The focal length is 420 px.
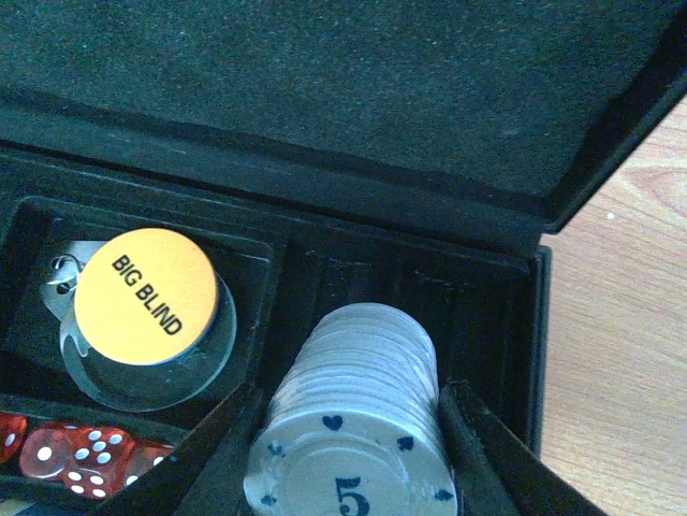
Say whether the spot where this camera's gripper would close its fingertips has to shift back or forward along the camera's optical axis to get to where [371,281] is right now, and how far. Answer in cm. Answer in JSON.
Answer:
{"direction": "forward", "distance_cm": 7.1}

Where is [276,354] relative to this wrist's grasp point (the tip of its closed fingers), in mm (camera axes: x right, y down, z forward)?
(-26, 1, 58)

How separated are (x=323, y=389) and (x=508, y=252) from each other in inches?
3.68

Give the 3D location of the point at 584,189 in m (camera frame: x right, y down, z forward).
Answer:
(0.078, -0.022, 0.135)

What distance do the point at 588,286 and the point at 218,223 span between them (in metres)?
0.162

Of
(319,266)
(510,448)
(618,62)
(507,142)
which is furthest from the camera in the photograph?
(319,266)

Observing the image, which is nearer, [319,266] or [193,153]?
[193,153]

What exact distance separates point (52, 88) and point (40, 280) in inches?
2.81

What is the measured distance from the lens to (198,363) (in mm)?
152

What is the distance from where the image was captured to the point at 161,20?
119 millimetres

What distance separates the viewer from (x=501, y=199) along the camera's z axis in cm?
15.0

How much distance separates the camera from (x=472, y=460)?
0.074 metres

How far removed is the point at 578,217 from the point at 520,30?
0.118 m

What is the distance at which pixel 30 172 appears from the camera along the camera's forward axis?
0.145m

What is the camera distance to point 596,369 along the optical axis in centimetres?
17.8

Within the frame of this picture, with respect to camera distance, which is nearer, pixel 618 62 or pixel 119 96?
pixel 618 62

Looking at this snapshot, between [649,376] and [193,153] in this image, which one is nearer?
[193,153]

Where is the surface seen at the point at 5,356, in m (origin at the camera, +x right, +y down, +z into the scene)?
(-0.125, 0.036, 0.153)

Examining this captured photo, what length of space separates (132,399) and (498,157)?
0.152 m

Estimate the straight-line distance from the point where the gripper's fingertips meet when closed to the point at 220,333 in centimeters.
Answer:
7.6

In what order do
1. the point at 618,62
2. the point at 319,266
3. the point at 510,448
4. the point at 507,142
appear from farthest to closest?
the point at 319,266 > the point at 507,142 > the point at 618,62 > the point at 510,448

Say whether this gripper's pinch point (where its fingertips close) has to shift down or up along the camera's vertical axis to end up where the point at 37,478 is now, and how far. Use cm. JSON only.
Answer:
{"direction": "down", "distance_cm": 3.6}

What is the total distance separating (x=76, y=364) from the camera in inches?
5.89

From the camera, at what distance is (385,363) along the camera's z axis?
0.096 metres

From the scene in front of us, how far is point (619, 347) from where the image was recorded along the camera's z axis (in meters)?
0.181

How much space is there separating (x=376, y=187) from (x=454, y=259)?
37 millimetres

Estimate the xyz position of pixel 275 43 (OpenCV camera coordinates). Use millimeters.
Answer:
(-20, -61, 120)
